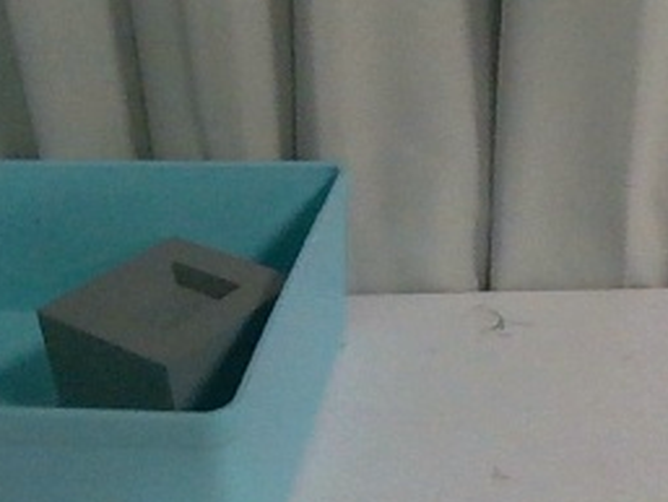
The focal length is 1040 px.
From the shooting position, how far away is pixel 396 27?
1.844ft

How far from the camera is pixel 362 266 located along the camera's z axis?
646 mm

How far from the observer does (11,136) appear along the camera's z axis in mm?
646

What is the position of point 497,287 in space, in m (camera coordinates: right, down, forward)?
(0.104, 0.023, 0.650)

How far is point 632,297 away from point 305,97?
234 mm

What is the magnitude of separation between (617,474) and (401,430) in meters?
0.11

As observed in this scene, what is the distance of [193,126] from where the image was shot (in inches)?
24.00

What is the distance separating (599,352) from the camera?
0.58m

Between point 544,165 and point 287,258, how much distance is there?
0.524ft

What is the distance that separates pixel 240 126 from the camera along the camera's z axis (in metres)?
0.60

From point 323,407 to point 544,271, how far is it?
0.18m

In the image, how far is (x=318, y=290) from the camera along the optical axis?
52.6 cm

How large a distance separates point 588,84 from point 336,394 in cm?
21.8

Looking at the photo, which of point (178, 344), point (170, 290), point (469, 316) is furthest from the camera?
point (469, 316)

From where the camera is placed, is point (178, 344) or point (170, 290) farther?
point (170, 290)

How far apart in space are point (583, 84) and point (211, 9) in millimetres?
203

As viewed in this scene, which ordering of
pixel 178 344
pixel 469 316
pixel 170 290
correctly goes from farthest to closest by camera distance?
pixel 469 316, pixel 170 290, pixel 178 344

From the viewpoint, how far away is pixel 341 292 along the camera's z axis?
1.971 feet

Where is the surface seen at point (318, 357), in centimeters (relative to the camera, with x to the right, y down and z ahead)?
(-0.7, 5.5, 53.8)

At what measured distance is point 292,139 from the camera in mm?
613

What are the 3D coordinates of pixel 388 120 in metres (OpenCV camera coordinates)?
(0.032, -0.073, 0.592)

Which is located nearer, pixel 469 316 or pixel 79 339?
pixel 79 339

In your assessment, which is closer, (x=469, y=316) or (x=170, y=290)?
(x=170, y=290)
